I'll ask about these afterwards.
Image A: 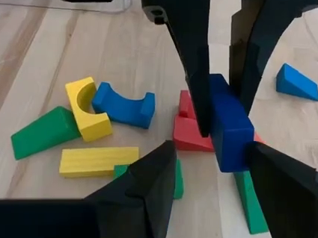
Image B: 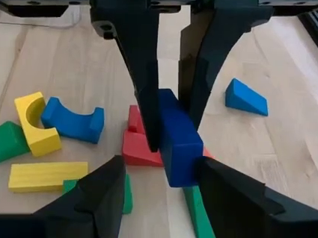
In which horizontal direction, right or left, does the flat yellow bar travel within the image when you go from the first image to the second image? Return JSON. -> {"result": "left"}
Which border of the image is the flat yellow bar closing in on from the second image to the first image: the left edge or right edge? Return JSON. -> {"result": "right edge"}
